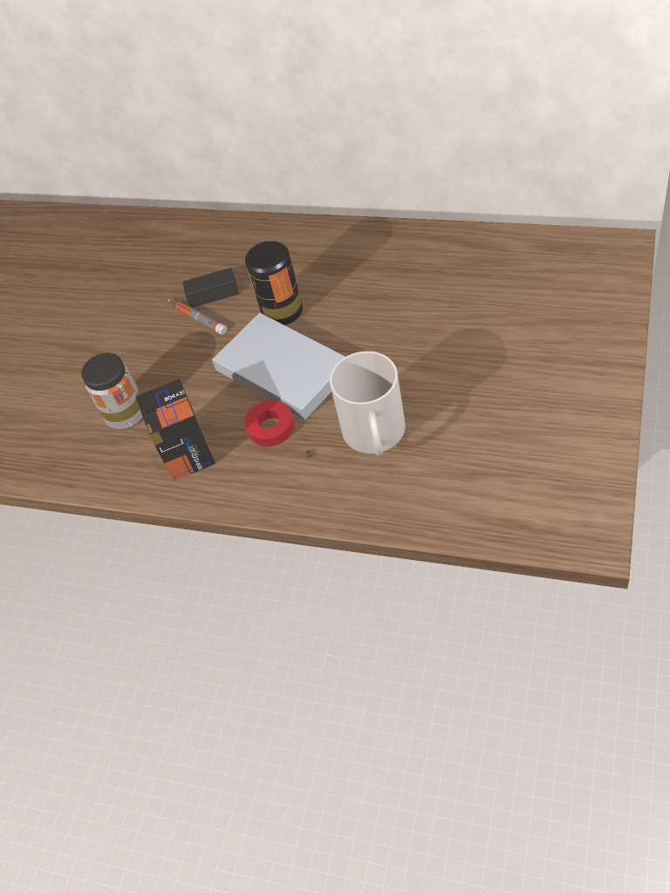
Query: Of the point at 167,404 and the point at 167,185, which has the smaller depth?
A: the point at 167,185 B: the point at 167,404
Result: B
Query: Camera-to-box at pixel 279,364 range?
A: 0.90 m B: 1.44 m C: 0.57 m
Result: B
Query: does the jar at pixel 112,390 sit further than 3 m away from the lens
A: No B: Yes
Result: A
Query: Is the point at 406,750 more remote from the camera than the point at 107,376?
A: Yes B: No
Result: A
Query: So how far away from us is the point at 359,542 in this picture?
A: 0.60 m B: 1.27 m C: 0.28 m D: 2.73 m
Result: B
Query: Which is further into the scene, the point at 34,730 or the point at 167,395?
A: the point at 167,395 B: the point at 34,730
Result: B
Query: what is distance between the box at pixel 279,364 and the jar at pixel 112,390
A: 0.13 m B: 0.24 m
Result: B
